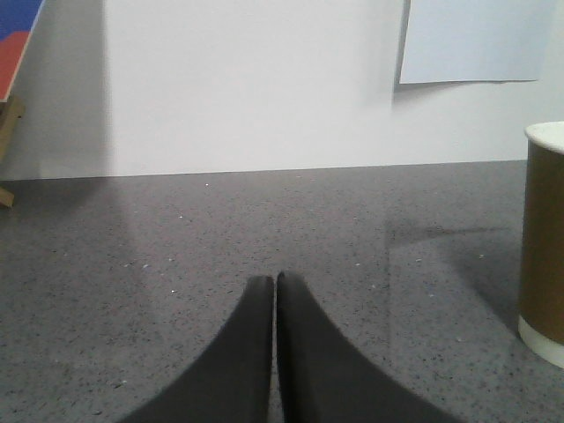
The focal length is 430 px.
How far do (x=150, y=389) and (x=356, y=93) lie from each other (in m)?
0.47

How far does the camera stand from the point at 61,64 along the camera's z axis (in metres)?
0.58

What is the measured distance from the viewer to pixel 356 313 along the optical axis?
1.021ft

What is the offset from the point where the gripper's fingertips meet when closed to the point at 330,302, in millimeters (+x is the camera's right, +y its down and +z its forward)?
(43, 51, 204)

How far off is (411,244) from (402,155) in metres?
0.25

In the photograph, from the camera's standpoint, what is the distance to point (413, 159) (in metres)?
0.63

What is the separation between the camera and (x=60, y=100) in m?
0.60

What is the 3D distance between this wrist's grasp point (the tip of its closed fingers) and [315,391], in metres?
0.06

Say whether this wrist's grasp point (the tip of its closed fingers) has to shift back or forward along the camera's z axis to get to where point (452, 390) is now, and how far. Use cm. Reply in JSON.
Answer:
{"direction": "forward", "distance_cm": 12.2}

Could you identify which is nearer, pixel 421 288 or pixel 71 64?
pixel 421 288

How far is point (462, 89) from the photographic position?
59.3 cm

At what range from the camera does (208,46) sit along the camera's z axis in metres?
0.58

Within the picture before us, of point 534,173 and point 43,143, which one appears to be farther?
point 43,143

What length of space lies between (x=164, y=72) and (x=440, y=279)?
0.43 m

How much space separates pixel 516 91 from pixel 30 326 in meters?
0.62

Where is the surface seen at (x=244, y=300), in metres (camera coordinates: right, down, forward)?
(-0.006, 0.025, 0.099)

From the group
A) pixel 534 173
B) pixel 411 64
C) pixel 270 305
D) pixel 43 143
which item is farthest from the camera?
pixel 43 143

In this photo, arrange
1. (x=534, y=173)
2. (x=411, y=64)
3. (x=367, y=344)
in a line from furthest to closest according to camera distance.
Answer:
(x=411, y=64)
(x=367, y=344)
(x=534, y=173)

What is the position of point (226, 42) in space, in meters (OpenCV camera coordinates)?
(-0.059, -0.197, 0.575)

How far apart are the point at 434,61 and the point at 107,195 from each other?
45.5 centimetres

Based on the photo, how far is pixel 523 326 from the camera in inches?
11.01

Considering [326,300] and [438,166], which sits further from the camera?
[438,166]

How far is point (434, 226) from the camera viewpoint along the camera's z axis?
441 mm

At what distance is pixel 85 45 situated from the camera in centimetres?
57.2

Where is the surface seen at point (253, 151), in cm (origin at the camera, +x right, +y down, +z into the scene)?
(-2.6, -6.0, 62.8)

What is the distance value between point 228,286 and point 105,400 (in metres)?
0.13

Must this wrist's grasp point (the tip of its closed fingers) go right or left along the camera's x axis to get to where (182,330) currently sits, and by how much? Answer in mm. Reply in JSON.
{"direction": "left", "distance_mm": 61}
